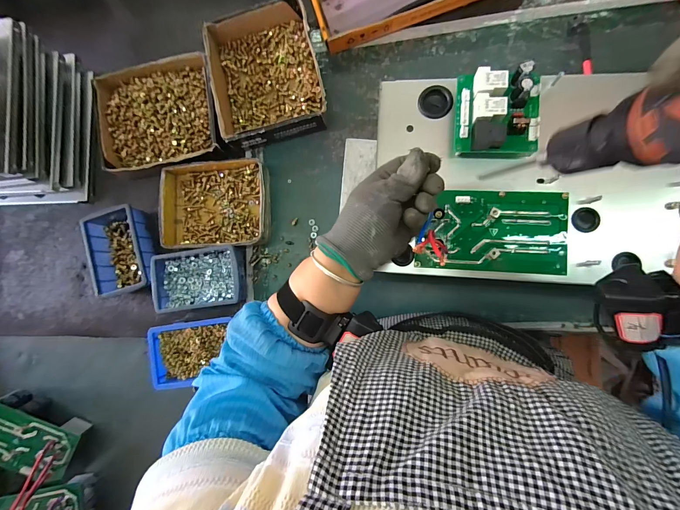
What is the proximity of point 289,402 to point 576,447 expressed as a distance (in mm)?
231

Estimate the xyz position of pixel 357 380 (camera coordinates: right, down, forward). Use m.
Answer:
(0.013, 0.092, 0.221)

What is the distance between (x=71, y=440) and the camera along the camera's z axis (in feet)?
1.657

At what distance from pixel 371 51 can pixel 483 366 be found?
51.4cm

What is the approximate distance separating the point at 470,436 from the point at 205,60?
0.613 metres

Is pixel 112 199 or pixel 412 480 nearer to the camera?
pixel 412 480

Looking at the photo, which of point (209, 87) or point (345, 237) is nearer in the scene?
point (345, 237)

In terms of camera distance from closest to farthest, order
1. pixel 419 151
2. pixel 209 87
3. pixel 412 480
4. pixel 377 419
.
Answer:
pixel 412 480 → pixel 377 419 → pixel 419 151 → pixel 209 87

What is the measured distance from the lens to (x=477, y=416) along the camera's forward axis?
18.7 centimetres

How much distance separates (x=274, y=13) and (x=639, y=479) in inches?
26.80

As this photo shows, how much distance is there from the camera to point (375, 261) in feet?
0.991

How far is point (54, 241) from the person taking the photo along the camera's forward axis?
57.6cm

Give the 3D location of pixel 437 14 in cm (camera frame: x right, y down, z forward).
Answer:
(15.7, -38.8, 48.6)

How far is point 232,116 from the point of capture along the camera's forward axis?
1.732 feet

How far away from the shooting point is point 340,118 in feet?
1.686

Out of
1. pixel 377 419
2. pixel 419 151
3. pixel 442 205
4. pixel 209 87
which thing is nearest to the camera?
pixel 377 419

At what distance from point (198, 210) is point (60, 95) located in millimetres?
324

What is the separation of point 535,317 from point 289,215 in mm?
419

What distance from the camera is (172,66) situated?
518 mm

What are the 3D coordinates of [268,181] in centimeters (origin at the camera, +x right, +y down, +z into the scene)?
(-12.4, -12.8, 52.3)

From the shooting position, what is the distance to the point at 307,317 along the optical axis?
0.299 metres

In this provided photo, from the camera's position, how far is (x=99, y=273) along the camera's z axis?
0.511 meters

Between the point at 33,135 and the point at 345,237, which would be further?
the point at 33,135
